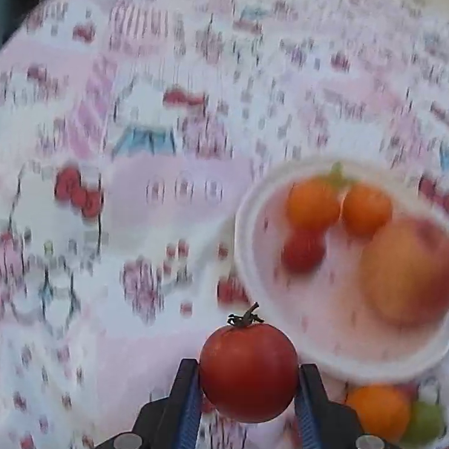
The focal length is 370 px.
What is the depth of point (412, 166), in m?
0.335
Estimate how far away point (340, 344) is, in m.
0.259
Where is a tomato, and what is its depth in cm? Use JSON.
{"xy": [247, 373], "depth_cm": 10.7}
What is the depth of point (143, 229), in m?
0.269
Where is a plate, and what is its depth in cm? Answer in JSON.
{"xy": [257, 266], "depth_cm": 26.4}
